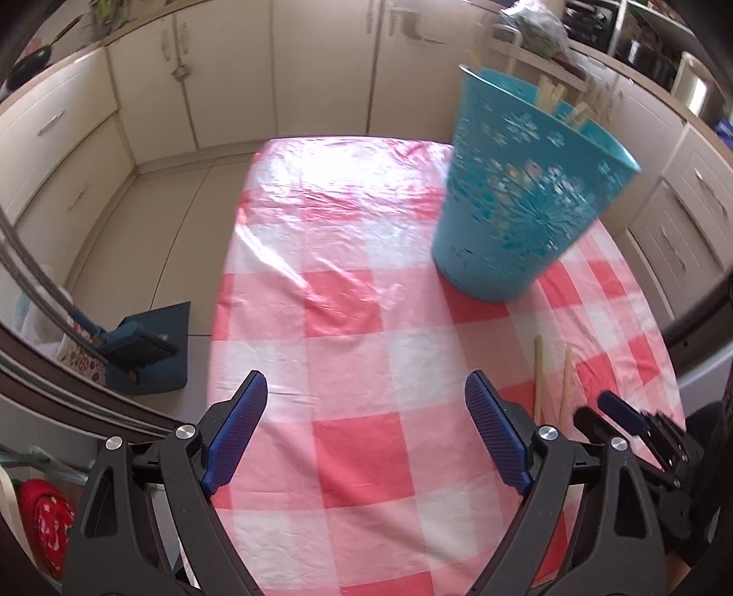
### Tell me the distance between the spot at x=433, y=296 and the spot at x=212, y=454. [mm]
190mm

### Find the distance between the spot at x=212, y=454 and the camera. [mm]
62mm

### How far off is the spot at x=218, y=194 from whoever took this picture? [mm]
894mm

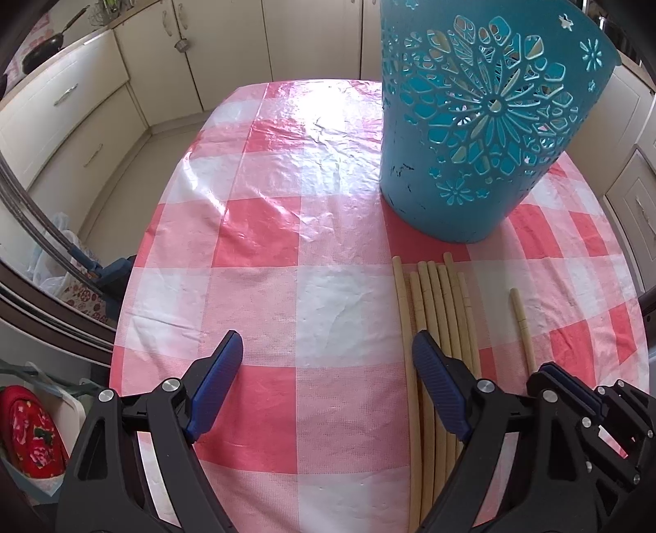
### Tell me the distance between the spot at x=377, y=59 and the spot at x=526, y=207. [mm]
957mm

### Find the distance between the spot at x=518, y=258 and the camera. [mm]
144mm

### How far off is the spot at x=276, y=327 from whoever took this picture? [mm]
127mm

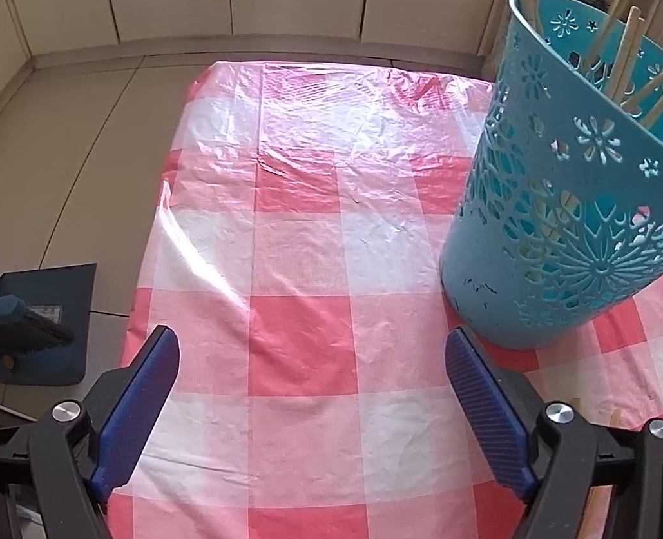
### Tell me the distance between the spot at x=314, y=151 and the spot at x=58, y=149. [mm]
894mm

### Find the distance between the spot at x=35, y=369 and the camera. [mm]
503mm

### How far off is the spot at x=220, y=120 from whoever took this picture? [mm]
276mm

